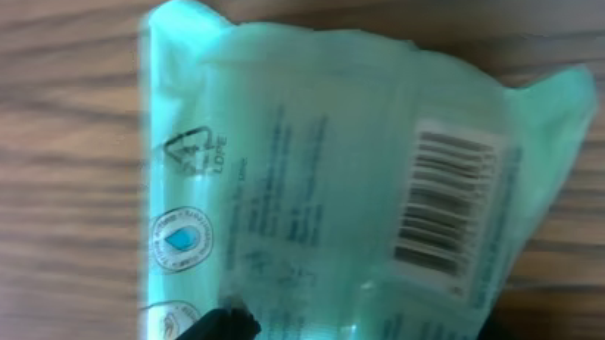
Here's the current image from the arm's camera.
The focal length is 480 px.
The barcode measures 14 millimetres across.
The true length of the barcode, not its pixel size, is 28 millimetres.
